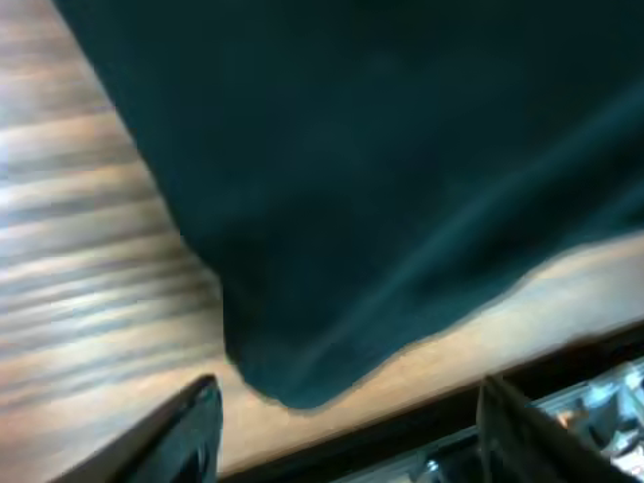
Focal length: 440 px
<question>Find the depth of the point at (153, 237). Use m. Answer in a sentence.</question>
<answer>The point at (153, 237) appears at a camera distance of 0.076 metres.</answer>
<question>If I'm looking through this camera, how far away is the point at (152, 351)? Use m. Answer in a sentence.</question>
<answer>The z-distance from the camera to the point at (152, 351) is 0.102 metres.</answer>
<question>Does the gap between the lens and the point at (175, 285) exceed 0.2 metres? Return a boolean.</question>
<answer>false</answer>
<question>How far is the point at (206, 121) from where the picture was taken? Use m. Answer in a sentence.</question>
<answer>As far as I can tell, the point at (206, 121) is 0.063 metres from the camera.</answer>
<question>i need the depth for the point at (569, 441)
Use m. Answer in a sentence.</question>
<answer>The camera sees the point at (569, 441) at a depth of 0.062 metres.</answer>
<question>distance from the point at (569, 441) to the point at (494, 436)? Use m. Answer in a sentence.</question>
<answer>The actual distance between the point at (569, 441) and the point at (494, 436) is close to 0.020 metres.</answer>
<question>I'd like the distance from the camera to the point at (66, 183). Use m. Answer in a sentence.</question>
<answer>As far as I can tell, the point at (66, 183) is 0.063 metres from the camera.</answer>
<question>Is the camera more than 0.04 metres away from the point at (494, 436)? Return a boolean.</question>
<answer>true</answer>
